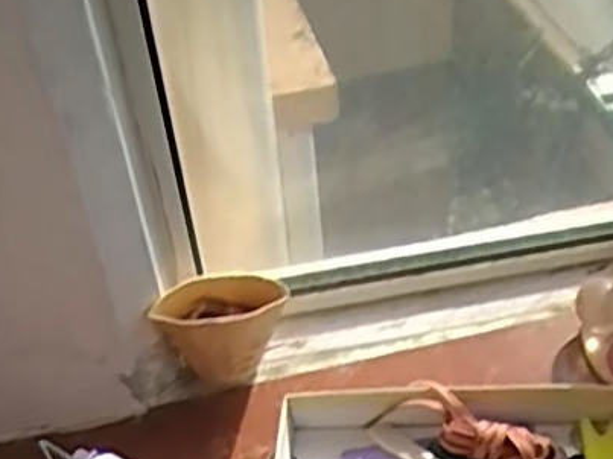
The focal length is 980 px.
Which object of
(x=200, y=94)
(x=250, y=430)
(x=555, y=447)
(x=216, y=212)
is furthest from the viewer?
(x=216, y=212)

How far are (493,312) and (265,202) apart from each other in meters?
0.461

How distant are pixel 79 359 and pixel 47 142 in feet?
0.683

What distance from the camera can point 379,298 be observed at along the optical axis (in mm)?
745

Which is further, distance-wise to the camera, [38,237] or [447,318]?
[447,318]

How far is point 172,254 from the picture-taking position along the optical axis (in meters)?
0.661

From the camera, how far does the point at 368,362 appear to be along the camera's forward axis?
72.8 cm

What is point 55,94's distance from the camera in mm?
489

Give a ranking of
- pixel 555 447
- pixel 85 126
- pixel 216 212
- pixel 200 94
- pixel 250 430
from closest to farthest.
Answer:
pixel 85 126
pixel 555 447
pixel 250 430
pixel 200 94
pixel 216 212

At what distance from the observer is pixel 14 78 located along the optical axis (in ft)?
1.335

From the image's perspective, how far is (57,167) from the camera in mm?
526

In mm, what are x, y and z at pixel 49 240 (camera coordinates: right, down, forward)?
(-157, 7, 594)

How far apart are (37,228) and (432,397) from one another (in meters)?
0.280

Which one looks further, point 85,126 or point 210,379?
point 210,379

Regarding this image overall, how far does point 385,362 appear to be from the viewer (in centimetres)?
72.8

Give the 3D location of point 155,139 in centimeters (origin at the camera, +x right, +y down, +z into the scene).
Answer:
(-9.8, -5.9, 63.8)

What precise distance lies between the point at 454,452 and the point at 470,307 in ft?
0.451

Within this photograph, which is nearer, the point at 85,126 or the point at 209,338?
the point at 85,126

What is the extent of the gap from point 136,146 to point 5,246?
0.105m

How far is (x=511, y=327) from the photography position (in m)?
0.734

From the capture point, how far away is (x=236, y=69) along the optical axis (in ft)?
3.369

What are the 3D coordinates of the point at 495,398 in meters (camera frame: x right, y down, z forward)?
(0.124, 0.112, 0.642)

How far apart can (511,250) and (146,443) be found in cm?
31.4
